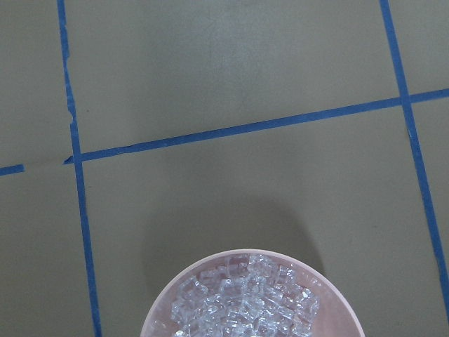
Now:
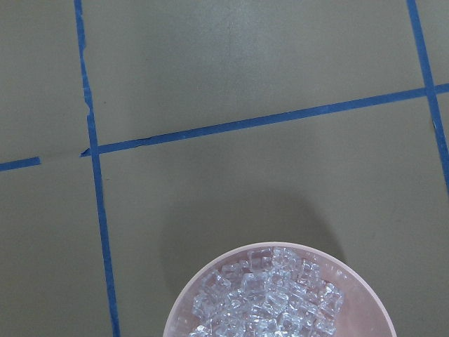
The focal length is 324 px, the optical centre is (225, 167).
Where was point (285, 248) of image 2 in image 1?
[261, 255]
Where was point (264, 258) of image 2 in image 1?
[241, 264]
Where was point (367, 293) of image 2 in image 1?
[338, 299]
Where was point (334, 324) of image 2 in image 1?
[311, 328]
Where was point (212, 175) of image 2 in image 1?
[193, 182]
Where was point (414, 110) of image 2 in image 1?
[389, 119]
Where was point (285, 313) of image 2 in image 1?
[261, 318]
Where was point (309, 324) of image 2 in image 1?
[285, 328]
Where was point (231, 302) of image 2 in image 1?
[208, 307]
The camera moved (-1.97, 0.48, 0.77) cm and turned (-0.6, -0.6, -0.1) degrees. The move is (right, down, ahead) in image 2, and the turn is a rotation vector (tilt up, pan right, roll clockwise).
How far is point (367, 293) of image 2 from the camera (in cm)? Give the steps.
In image 1: (338, 299)
Lens distortion: small
With the camera's turn undone = (338, 299) rotated by (0.6, 0.6, 0.1) degrees = (341, 296)
Parallax in x = 341 − 367 = -26 px
Pixels from centre = 341 − 225 = 116 px
Depth = (focal length × move right − pixels from centre × move ahead) ÷ parallax = (324 × (-1.97) − 116 × 0.77) ÷ (-26) = (-638.28 − 89.32) ÷ (-26) = -727.6 ÷ (-26) = 28.0 cm
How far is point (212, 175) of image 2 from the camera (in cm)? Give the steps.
In image 1: (193, 182)
Lens distortion: small
With the camera's turn undone = (193, 182) rotated by (0.6, 0.6, 0.1) degrees = (196, 179)
Parallax in x = 196 − 212 = -16 px
Pixels from centre = 196 − 225 = -29 px
Depth = (focal length × move right − pixels from centre × move ahead) ÷ parallax = (324 × (-1.97) − (-29) × 0.77) ÷ (-16) = (-638.28 − (-22.33)) ÷ (-16) = -615.95 ÷ (-16) = 38.5 cm
